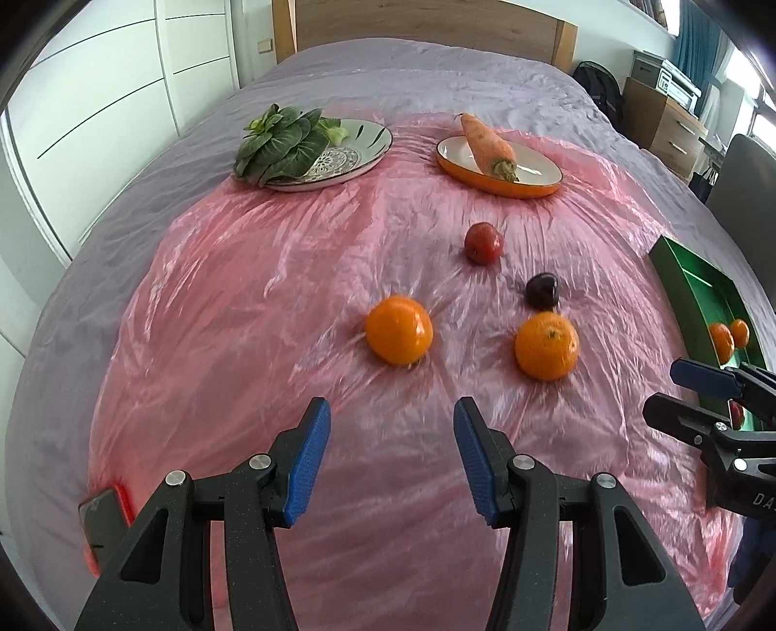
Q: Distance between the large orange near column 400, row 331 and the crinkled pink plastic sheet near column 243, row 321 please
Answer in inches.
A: It comes to 4.1 in.
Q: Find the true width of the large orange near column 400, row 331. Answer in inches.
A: Somewhere near 1.6 in.
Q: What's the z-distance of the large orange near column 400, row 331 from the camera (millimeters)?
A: Around 168 mm.
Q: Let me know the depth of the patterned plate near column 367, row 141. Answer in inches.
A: The patterned plate near column 367, row 141 sits about 14.4 in away.
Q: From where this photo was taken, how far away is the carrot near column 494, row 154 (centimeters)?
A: The camera is 28.5 cm from the carrot near column 494, row 154.
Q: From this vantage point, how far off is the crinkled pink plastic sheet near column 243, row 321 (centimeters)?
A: It's roughly 18.2 cm from the lens.
